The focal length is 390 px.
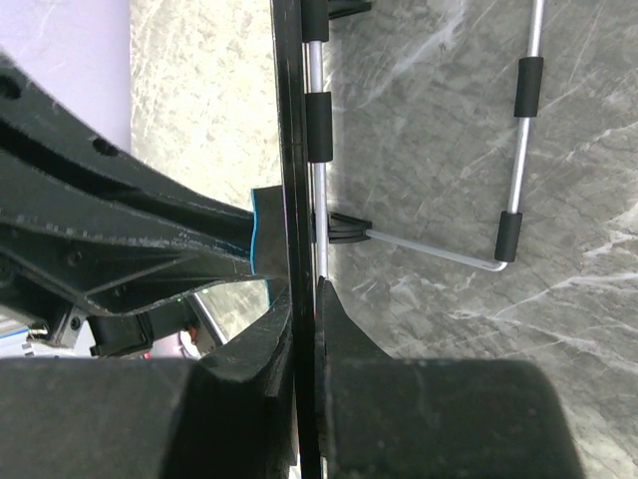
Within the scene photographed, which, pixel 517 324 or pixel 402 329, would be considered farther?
pixel 402 329

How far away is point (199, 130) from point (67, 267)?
12.98 inches

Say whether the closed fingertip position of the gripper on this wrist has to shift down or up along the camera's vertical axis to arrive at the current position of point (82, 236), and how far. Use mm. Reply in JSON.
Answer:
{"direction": "up", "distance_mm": 19}

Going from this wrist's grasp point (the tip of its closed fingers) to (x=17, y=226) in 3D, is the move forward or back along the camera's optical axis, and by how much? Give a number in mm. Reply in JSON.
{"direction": "back", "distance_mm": 31}

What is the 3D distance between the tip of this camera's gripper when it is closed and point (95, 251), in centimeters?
9.1

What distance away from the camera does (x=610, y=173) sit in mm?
170

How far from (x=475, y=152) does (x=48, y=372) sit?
21.7cm

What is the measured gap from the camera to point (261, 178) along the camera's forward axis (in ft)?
1.23

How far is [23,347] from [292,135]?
51.0cm

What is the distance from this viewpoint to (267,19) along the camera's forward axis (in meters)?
0.31

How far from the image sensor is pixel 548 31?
0.17 metres

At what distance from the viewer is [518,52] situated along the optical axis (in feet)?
0.61

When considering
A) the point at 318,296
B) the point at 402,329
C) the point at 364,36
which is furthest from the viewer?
the point at 402,329

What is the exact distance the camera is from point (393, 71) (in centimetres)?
23.9

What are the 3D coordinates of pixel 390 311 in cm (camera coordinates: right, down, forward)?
(4.7, 5.5, 28.9)

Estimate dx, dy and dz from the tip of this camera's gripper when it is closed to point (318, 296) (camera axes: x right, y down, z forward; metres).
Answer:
(0.003, 0.000, -0.029)

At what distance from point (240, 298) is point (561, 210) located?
367 millimetres

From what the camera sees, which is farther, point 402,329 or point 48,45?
point 48,45

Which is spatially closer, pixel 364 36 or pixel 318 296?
pixel 318 296

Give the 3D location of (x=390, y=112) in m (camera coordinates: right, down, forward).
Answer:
(0.040, -0.080, 0.248)

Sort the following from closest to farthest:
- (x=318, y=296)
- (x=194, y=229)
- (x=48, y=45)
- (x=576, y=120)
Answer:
(x=318, y=296), (x=194, y=229), (x=576, y=120), (x=48, y=45)

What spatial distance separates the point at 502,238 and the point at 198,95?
1.178 ft

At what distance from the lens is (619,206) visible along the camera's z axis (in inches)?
6.71

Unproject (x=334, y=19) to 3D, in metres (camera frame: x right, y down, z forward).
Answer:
(0.005, -0.148, 0.263)

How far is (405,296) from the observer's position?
0.901 ft

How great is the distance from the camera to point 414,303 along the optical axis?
271 millimetres
